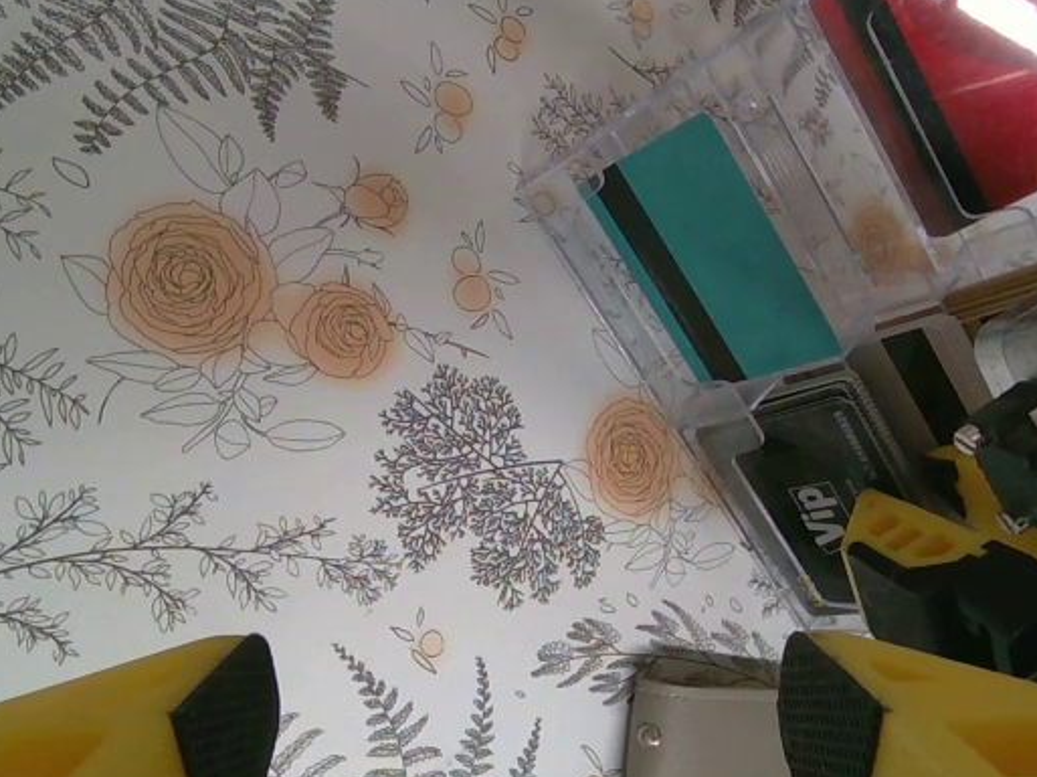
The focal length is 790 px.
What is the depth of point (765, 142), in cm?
31.8
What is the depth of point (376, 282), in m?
0.22
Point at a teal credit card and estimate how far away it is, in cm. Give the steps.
Location: (678, 209)
Endpoints: (643, 148), (771, 371)
Size in pixels = sqrt((771 - 643)**2 + (371 - 148)**2) = 257 px
True size ~ 7.8 cm
Depth = focal length * true size / size in pixels = 790 * 7.8 / 257 = 24.0 cm
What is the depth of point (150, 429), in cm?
18.9
